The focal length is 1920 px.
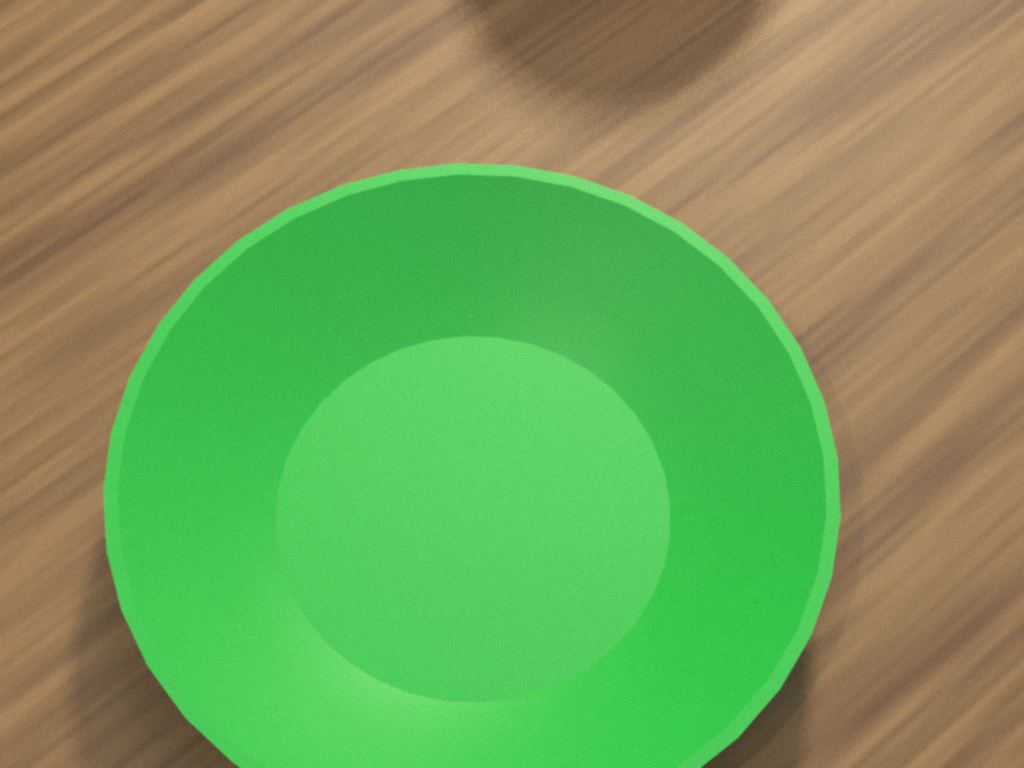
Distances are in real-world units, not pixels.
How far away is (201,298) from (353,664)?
0.09 m

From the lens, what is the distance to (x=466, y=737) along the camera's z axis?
15.76 inches

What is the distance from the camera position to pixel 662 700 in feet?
1.31

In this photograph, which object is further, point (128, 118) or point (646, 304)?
point (128, 118)

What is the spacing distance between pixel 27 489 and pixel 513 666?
11.8 cm

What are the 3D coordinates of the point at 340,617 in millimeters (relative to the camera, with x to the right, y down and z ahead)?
(-37, 51, 416)

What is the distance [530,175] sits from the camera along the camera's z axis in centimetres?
44.3

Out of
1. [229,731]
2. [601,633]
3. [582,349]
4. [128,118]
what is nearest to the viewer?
[229,731]

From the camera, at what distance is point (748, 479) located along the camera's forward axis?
0.42 metres

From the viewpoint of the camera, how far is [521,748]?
0.40m

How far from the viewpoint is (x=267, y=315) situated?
435 mm

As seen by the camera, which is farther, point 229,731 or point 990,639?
point 990,639

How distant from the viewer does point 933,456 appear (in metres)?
0.44

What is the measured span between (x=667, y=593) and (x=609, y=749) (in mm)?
42

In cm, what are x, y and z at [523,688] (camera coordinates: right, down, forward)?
(0.2, 6.5, 41.0)

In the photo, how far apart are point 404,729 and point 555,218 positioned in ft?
0.40

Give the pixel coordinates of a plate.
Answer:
[471,484]

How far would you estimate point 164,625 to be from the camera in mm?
396
